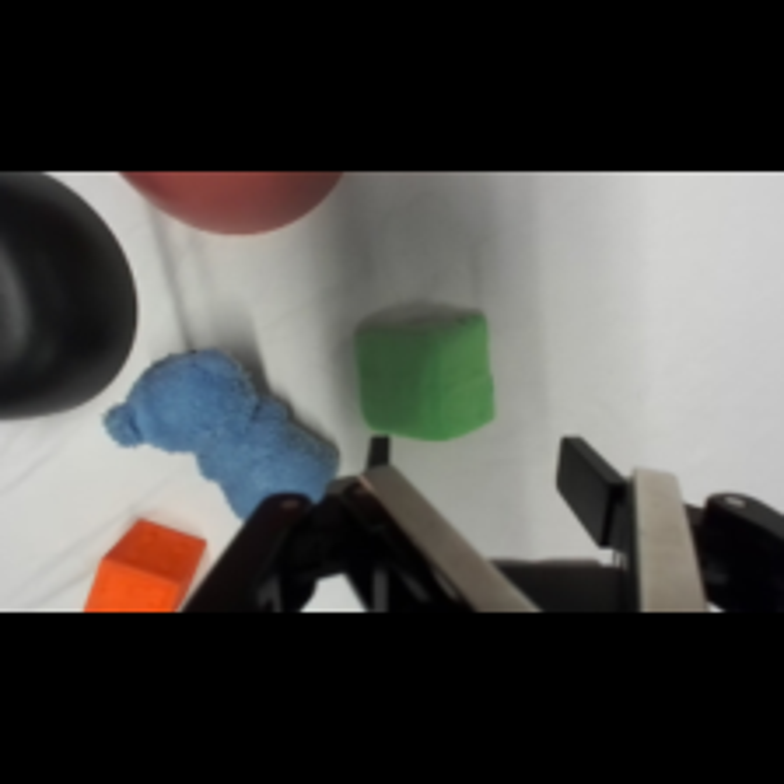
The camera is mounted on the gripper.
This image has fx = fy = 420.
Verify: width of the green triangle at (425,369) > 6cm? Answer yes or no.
Yes
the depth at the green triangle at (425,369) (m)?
0.277m
